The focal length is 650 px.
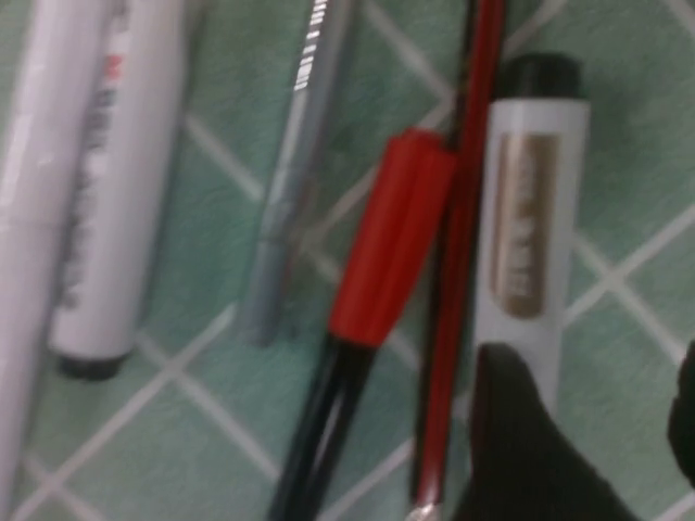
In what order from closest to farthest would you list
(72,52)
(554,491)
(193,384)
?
1. (554,491)
2. (72,52)
3. (193,384)

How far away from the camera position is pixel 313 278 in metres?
0.14

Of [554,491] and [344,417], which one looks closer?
[554,491]

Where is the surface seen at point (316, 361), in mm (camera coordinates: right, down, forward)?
(-5, 21, 143)

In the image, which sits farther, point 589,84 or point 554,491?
point 589,84

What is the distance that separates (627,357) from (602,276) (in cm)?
1.8

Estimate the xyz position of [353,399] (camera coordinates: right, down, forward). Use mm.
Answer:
(3, 27, 136)

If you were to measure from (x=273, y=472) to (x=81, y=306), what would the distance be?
56 mm

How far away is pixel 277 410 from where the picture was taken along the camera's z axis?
14.6 cm

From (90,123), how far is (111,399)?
0.203 ft

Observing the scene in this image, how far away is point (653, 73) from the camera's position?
0.13 meters

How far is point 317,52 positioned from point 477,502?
8.8 centimetres

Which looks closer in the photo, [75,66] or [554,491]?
[554,491]

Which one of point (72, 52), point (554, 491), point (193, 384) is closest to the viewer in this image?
point (554, 491)

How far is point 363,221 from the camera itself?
12.9 centimetres

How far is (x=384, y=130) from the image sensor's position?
0.436 feet

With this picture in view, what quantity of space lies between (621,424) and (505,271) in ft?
0.16

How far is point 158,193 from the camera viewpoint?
0.428ft

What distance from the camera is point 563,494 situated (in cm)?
7.0

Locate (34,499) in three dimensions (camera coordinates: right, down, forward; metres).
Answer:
(-0.071, 0.055, 0.155)

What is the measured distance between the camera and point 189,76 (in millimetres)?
134

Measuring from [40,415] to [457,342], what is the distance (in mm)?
96

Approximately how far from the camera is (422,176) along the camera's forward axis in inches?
4.86
